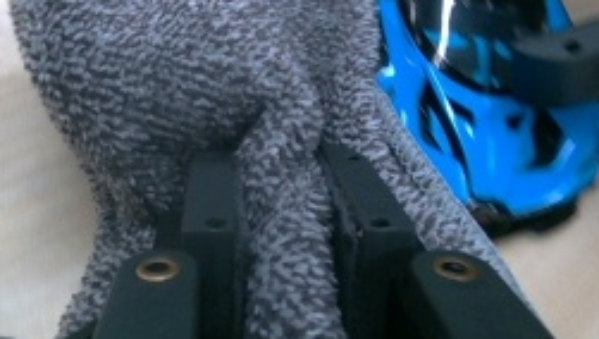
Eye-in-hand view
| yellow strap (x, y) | no yellow strap visible |
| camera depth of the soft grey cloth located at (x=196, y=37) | 0.089 metres |
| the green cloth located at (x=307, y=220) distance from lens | no green cloth in view |
